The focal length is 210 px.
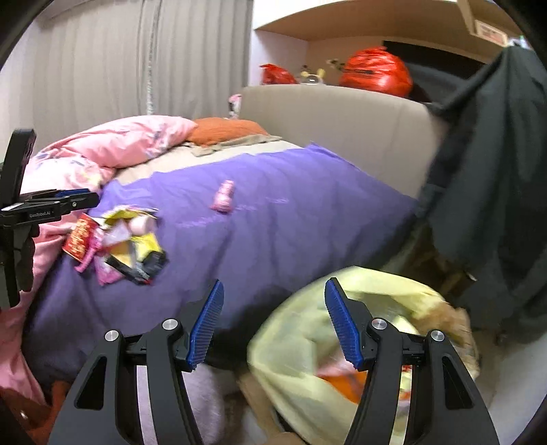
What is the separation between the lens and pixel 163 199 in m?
0.50

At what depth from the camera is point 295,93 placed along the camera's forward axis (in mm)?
955

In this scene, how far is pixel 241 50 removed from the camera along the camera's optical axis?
67.00 inches

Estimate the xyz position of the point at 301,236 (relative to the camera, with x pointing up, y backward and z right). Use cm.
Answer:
(-1.3, -40.0, 5.3)

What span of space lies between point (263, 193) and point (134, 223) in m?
0.32

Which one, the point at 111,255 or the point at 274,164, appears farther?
the point at 274,164

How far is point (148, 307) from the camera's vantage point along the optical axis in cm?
25.0

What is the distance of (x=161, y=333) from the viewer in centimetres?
6.6

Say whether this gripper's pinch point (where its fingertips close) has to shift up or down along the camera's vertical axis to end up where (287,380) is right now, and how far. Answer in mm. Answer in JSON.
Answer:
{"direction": "down", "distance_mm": 95}

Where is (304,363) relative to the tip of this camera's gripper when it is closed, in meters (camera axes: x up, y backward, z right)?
(-0.080, -0.028, 0.025)

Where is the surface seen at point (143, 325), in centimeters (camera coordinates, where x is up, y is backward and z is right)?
(-12.9, -22.6, -17.7)

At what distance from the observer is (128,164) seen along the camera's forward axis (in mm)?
707

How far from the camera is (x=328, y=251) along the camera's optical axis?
36.9 centimetres

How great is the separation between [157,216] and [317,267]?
36.9 centimetres

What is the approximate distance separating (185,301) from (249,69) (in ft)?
5.71

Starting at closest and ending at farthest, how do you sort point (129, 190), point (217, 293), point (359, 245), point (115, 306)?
point (217, 293) → point (115, 306) → point (359, 245) → point (129, 190)

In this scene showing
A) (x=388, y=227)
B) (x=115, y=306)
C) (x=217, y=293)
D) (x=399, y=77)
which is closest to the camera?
(x=217, y=293)

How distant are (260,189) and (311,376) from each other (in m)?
0.47

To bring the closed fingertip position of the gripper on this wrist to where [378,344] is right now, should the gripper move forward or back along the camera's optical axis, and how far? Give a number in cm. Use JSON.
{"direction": "back", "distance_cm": 6.5}

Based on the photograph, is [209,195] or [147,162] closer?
[209,195]

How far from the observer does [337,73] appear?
1250mm

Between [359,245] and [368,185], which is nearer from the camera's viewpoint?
[359,245]

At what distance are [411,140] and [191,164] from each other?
31.99 inches

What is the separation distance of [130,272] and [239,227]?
0.22 meters

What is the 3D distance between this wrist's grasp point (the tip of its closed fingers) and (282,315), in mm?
140

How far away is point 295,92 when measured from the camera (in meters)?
0.95

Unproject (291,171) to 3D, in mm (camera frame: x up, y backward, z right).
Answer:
(191, -676, 58)
